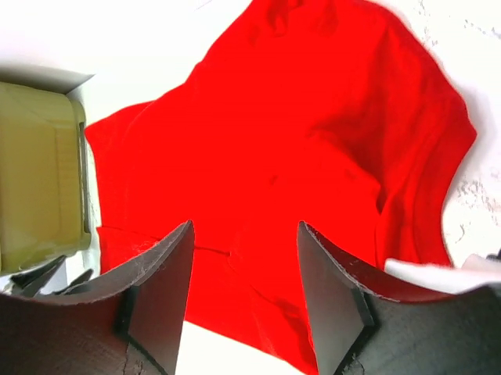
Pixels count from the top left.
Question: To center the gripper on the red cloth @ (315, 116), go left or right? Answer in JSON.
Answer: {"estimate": "right"}

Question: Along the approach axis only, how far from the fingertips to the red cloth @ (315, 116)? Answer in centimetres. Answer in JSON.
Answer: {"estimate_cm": 14.0}

